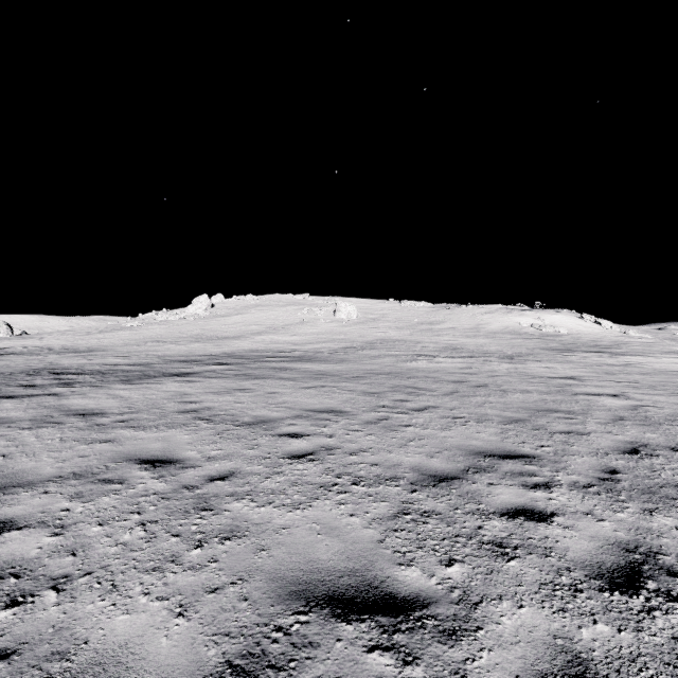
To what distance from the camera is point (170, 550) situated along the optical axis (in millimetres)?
3223

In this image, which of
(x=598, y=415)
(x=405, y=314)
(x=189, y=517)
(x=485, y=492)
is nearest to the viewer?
(x=189, y=517)

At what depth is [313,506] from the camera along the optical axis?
403 centimetres

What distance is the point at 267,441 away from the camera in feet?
20.6

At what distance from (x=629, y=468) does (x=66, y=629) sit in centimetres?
704

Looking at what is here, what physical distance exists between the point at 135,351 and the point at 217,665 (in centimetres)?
2893

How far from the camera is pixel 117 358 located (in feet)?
71.3

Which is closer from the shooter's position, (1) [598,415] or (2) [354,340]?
(1) [598,415]

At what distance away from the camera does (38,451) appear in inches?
222

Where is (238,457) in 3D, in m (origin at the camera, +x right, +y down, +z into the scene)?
(-1.63, 1.92, 5.52)

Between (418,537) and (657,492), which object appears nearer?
(418,537)

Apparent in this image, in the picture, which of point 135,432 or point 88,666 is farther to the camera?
point 135,432

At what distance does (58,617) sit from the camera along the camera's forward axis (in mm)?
2475

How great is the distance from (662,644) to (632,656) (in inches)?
11.4

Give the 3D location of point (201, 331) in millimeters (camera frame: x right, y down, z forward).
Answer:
(-15644, -906, 38656)

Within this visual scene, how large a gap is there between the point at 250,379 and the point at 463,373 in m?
8.97

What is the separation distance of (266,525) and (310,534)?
51 cm

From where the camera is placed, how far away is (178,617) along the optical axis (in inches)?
98.0

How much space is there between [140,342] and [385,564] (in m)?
35.5

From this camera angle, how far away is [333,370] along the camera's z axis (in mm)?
15547

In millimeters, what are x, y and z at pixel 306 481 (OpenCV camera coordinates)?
(-447, 1970, 4688)

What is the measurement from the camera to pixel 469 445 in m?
6.21

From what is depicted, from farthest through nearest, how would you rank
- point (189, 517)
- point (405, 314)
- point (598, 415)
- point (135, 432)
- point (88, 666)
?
point (405, 314) > point (598, 415) > point (135, 432) > point (189, 517) > point (88, 666)
